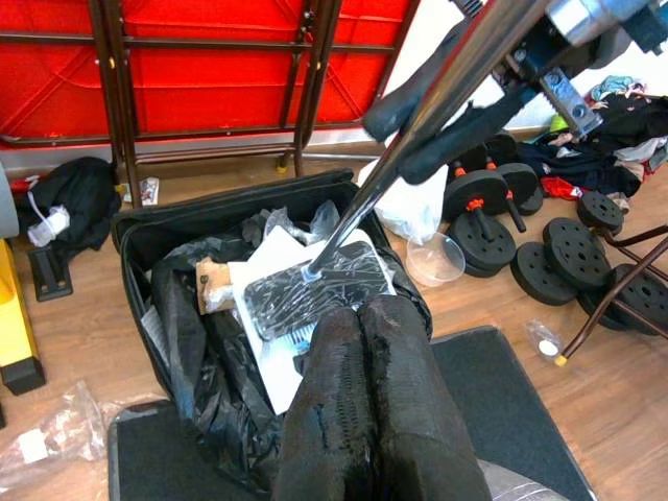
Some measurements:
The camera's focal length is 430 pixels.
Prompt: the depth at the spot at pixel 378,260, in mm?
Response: around 726 mm

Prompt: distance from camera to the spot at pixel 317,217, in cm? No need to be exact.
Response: around 92 cm

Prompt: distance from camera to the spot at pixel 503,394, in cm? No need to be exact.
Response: around 103 cm

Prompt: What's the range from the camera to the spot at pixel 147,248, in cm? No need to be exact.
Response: around 71 cm

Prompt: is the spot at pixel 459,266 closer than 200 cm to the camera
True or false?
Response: true

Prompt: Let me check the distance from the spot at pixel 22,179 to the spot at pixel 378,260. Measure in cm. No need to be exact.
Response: around 82 cm

